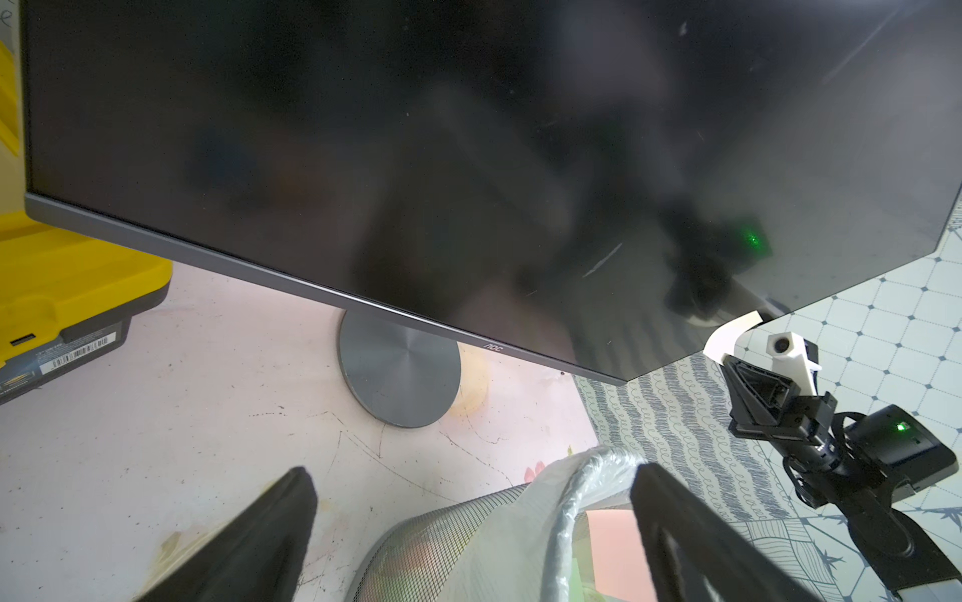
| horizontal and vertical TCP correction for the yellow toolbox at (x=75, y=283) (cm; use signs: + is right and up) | -20.9, +1.3 |
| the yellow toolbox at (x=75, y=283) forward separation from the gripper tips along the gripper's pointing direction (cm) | 9.7 |
